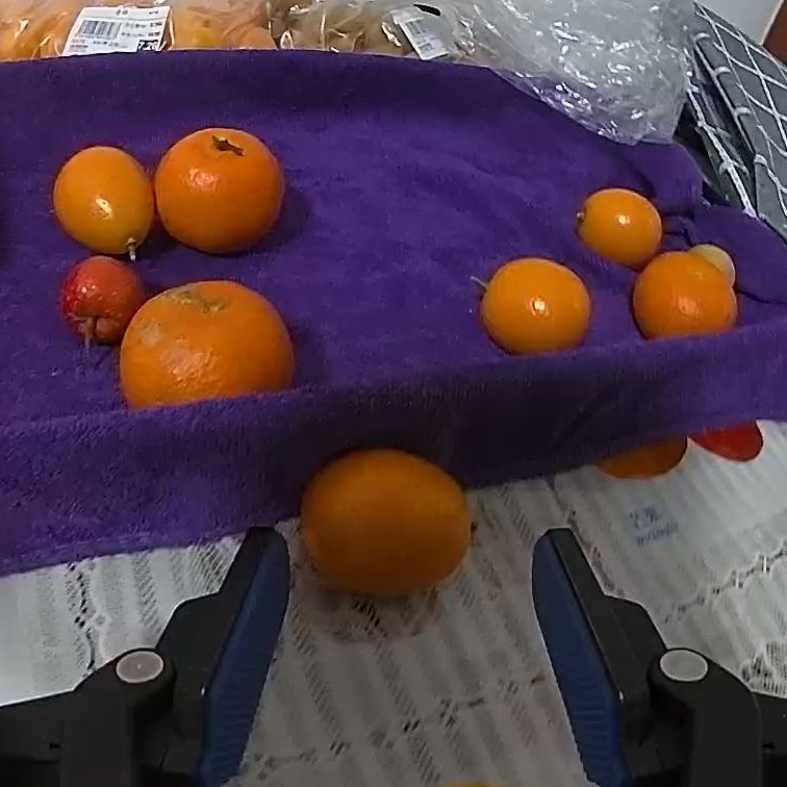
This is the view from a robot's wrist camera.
In the image, which direction should the orange @ (382, 521) be nudged to increase its distance from the red fruit @ (99, 290), right or left?
[A] right
[B] left
Answer: A
Which direction, left or right from the camera's perspective, does the red fruit @ (99, 290) travel if someone pushes it directly away from the orange @ (382, 521)?
[A] right
[B] left
Answer: B
If a gradient fades the image to black at its bottom edge, which of the red fruit @ (99, 290) or the orange @ (382, 521) would be dimmed more?
[A] the red fruit
[B] the orange
Answer: B
